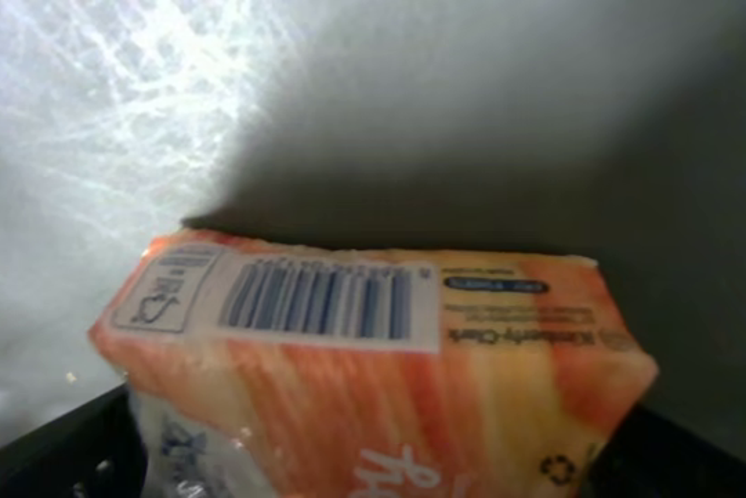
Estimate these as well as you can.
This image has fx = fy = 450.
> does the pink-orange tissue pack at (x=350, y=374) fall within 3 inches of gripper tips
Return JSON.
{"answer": true}
